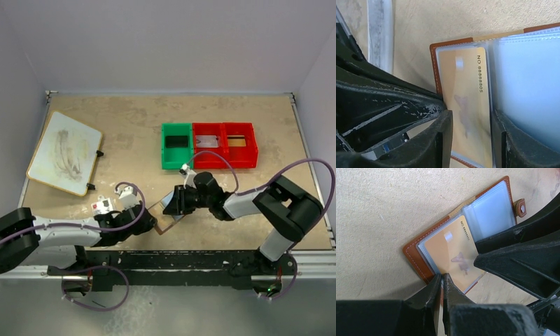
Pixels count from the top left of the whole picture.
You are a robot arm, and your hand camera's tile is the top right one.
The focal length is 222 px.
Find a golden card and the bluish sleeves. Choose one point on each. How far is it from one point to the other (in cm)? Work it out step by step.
Golden card: pixel (470, 99), depth ≈ 15.9 cm
Bluish sleeves: pixel (543, 88), depth ≈ 11.3 cm
Gap in the image plane ≈ 3.9 cm
Depth gap = 15.9 - 11.3 = 4.6 cm
Distance = sqrt(gap in the image plane^2 + depth gap^2) = sqrt(3.9^2 + 4.6^2) = 6.0 cm
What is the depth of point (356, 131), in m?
0.175
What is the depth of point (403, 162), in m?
0.064
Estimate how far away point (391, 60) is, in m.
0.275
